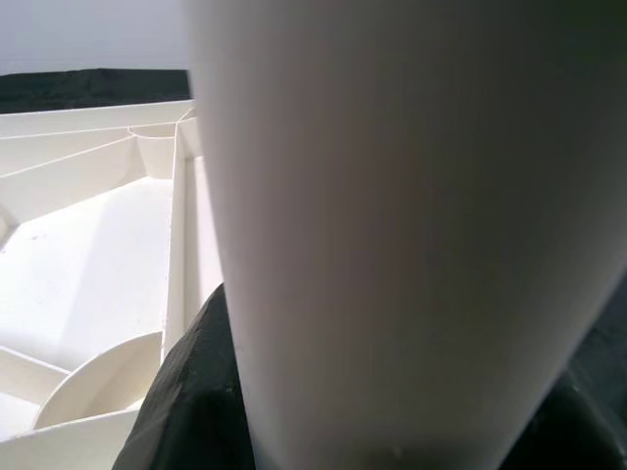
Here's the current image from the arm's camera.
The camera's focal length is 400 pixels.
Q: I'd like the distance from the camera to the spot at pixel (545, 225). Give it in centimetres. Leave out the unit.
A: 5.0
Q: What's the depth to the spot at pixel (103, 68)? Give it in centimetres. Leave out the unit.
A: 45.7
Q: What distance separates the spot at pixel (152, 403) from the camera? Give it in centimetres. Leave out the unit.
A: 6.0
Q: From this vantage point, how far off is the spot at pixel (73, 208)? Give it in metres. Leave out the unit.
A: 0.264
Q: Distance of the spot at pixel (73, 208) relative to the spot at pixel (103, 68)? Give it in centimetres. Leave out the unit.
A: 27.3
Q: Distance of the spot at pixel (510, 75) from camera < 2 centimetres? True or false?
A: false
